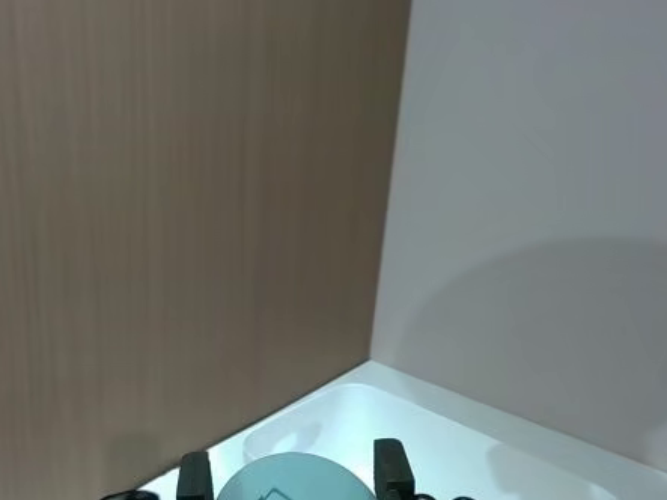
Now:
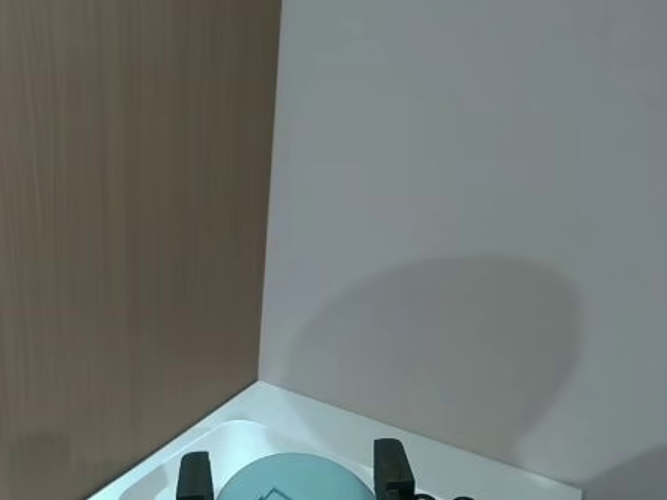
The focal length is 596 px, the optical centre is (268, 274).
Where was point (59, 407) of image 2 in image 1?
[189, 356]
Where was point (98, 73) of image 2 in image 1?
[243, 42]
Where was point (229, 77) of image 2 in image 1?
[360, 53]
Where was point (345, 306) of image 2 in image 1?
[463, 287]
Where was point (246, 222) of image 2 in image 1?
[367, 198]
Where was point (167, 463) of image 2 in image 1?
[288, 414]
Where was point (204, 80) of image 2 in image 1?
[336, 55]
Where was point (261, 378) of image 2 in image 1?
[372, 356]
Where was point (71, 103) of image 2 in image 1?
[218, 69]
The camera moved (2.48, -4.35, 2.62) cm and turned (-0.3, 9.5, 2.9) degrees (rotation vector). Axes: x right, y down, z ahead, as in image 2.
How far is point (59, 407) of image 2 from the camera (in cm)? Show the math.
Same point in image 1: (189, 356)
Lens distortion: small
With the camera's turn undone = (189, 356) rotated by (0.3, -9.5, -2.9) degrees = (90, 362)
Disparity in y = 362 - 407 = -45 px
Pixels from centre = 362 - 274 = 88 px
Depth = (focal length * move down - pixels from centre * move ahead) / disparity = (596 * (-4.35) - 88 * 2.62) / (-45) = (-2592.6 - 230.56) / (-45) = -2823.16 / (-45) = 62.7 cm
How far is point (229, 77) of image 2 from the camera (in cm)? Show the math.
Same point in image 1: (360, 53)
Lens distortion: small
With the camera's turn undone = (360, 53) rotated by (0.3, -9.5, -2.9) degrees = (249, 50)
Disparity in y = 50 - 77 = -27 px
Pixels from centre = 50 - 274 = -224 px
Depth = (focal length * move down - pixels from centre * move ahead) / disparity = (596 * (-4.35) - (-224) * 2.62) / (-27) = (-2592.6 - (-586.88)) / (-27) = -2005.72 / (-27) = 74.3 cm
